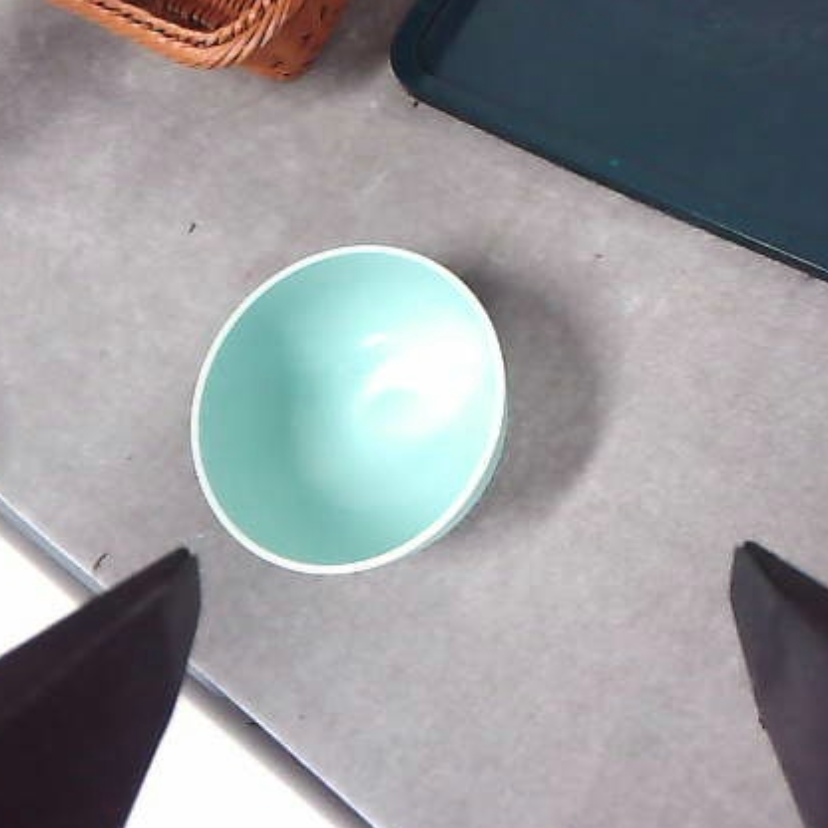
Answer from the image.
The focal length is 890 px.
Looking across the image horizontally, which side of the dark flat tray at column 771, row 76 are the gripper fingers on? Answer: Left
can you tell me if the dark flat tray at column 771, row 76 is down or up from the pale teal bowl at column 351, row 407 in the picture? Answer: Up
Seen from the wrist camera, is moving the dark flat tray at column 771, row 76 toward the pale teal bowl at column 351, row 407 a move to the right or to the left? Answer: Left
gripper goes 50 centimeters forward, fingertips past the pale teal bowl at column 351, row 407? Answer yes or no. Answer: Yes
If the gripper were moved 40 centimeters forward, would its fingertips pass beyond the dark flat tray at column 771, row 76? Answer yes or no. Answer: Yes
